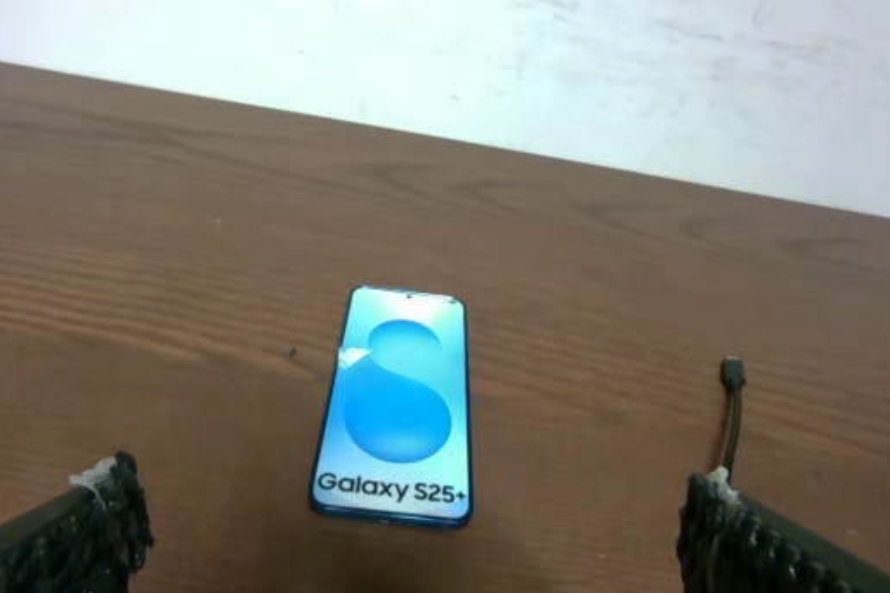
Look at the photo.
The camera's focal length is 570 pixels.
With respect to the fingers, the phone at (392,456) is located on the left.
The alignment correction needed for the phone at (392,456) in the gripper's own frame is 0.5 inches to the left and 4.3 inches down.
